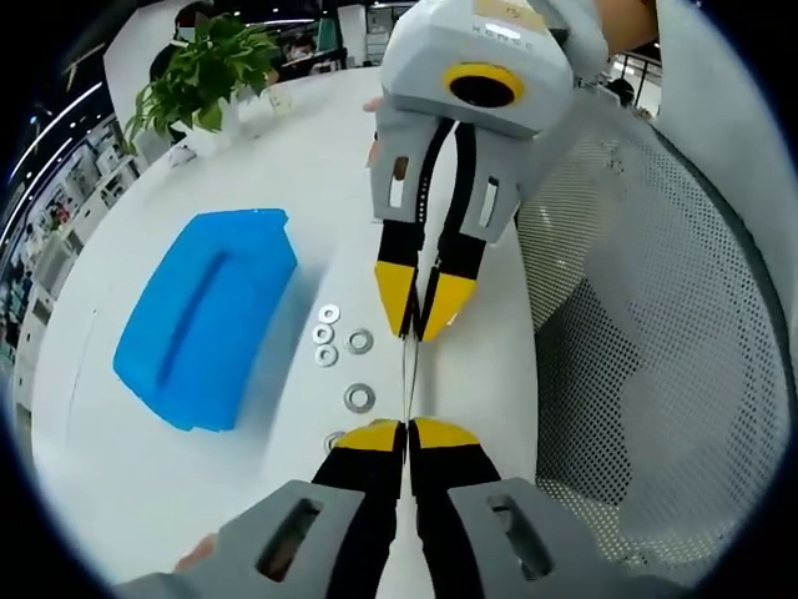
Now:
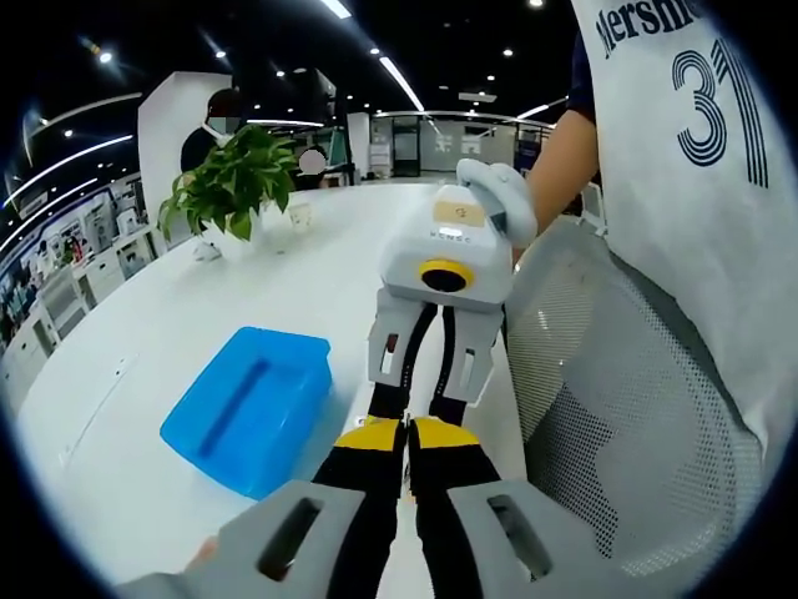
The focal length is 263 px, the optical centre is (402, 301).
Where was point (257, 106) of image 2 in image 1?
[237, 13]
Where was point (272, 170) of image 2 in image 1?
[242, 53]
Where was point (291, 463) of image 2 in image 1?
[243, 374]
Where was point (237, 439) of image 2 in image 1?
[192, 351]
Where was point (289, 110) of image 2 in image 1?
[275, 10]
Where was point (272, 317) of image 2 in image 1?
[239, 201]
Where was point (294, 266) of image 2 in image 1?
[271, 146]
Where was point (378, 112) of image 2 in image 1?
[375, 4]
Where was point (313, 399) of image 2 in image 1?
[269, 288]
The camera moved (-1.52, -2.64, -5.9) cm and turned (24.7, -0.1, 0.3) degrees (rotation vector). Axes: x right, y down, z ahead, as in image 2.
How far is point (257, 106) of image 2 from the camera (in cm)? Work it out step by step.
In image 1: (237, 13)
Lens distortion: too large to triangulate
Estimated depth: about 346.1 cm
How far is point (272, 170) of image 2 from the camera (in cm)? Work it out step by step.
In image 1: (242, 53)
Lens distortion: too large to triangulate
Estimated depth: about 49.2 cm
